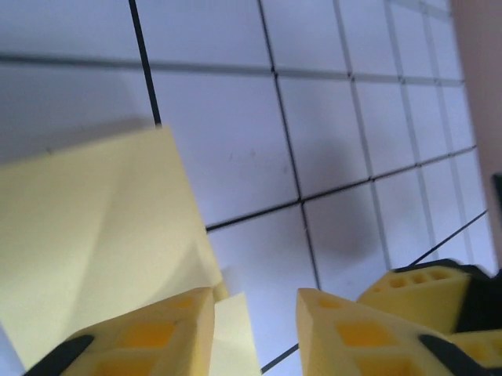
In the pointing direction, the distance still to close between the jaws and the yellow paper at (103, 238) is six centimetres.
Measured against the claw, the yellow paper at (103, 238) lies left.
